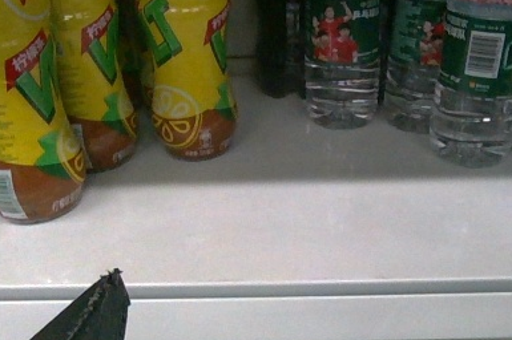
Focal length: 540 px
From the wrist camera, does the green wrap label at (486,51) show up left or right of the gripper?
[A] right [B] left
A
Give the along-axis distance from the fingertip plane to the green wrap label at (486,51).
[A] 53 cm [B] 28 cm
B
